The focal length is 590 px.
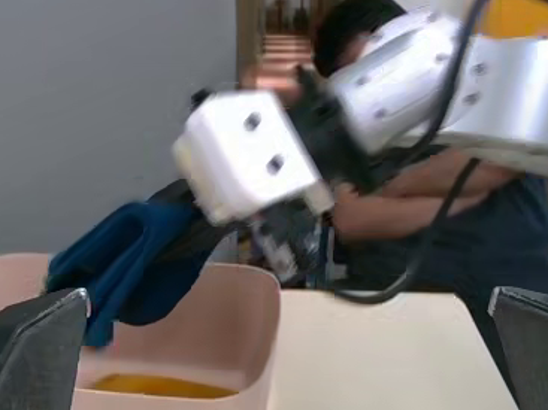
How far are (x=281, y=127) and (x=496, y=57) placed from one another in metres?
0.107

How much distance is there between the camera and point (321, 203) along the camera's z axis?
0.834 feet

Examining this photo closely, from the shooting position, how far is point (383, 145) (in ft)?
0.924

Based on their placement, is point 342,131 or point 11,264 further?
point 11,264

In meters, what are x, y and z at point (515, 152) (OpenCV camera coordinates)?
(0.114, -0.024, 0.290)

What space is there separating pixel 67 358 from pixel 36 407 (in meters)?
0.014

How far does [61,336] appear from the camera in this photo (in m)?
0.082

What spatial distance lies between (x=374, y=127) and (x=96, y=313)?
0.503 feet

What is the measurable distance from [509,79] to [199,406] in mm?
209

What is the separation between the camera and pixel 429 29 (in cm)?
27.7

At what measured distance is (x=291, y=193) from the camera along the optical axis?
23.9 centimetres

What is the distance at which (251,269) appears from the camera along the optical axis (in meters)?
0.421

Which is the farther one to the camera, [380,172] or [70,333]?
[380,172]

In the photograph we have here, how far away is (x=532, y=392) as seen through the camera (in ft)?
0.293

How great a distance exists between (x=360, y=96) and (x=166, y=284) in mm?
133

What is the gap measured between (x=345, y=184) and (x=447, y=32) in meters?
0.082

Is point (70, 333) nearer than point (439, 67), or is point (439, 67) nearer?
point (70, 333)

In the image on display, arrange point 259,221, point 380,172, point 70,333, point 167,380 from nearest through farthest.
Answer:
point 70,333, point 259,221, point 380,172, point 167,380

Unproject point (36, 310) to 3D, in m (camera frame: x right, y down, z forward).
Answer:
(-0.033, 0.015, 0.080)

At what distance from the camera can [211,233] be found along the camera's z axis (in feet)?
0.931

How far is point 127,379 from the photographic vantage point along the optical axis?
0.364 metres

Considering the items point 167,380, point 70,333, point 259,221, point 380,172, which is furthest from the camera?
point 167,380

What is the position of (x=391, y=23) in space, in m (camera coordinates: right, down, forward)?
(0.056, -0.087, 0.294)
